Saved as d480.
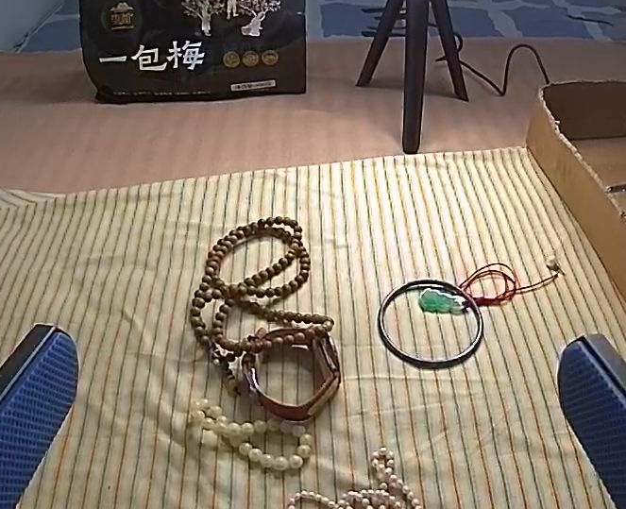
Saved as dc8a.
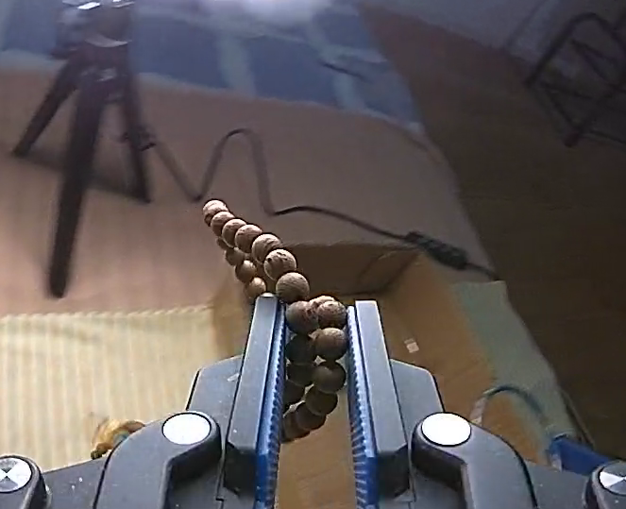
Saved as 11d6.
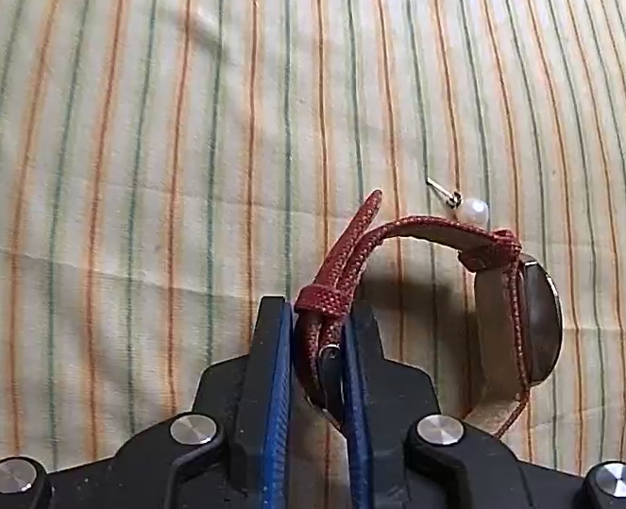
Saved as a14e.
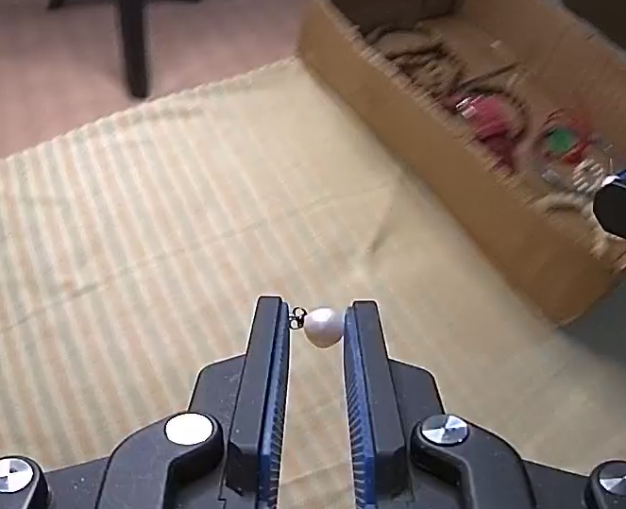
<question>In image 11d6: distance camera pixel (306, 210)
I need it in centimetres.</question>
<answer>14.3 centimeters</answer>
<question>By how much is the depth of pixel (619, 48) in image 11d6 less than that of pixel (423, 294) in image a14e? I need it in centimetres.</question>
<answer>11.3 centimeters</answer>
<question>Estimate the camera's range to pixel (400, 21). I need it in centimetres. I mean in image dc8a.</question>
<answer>182.0 centimeters</answer>
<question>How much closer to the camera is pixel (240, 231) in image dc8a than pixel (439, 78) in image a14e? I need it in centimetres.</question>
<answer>24.4 centimeters</answer>
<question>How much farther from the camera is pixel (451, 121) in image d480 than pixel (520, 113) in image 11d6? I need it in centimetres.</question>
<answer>40.5 centimeters</answer>
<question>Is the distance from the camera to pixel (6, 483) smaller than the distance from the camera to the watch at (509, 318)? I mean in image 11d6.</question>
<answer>yep</answer>
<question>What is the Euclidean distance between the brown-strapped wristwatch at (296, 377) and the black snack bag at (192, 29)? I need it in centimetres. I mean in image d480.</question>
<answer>37.7 centimeters</answer>
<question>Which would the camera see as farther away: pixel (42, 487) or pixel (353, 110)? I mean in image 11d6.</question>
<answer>pixel (353, 110)</answer>
